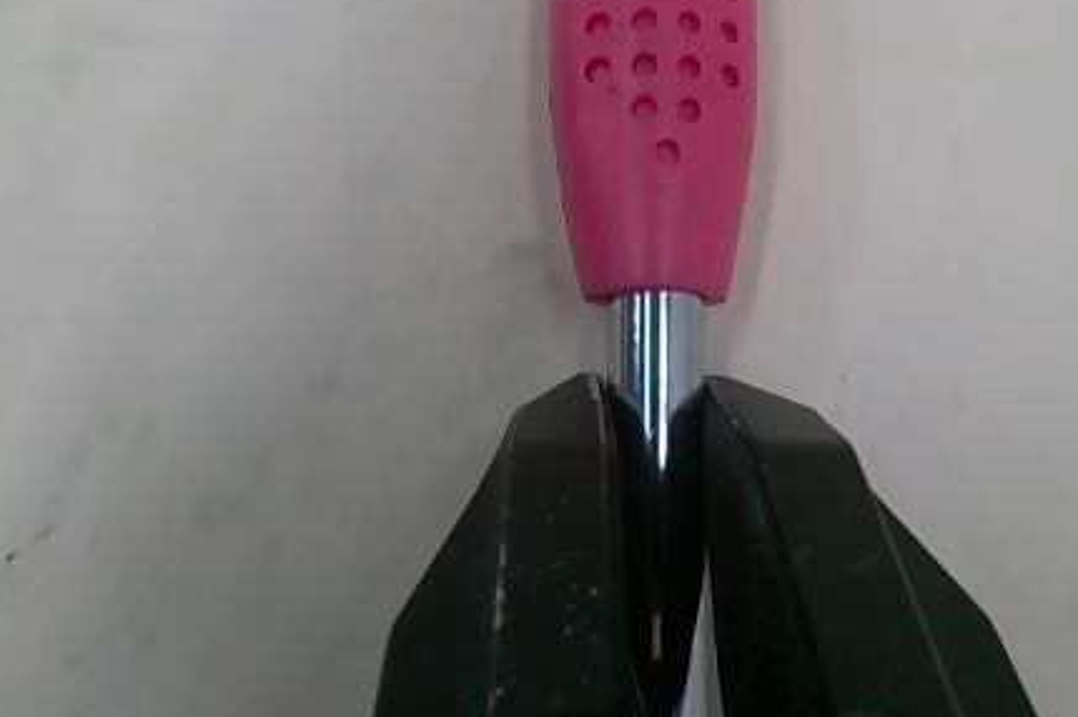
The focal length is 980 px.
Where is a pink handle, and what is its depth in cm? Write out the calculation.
Position in the image: (653, 73)
Edges: (555, 11), (753, 11)
Size in the image = 753 − 555 = 198 px
Physical size ≈ 2.1 cm
Depth = focal length × physical size ÷ size in the image = 980 × 2.1 ÷ 198 = 10.4 cm
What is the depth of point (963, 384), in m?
0.110
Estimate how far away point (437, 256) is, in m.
0.111
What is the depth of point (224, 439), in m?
0.106
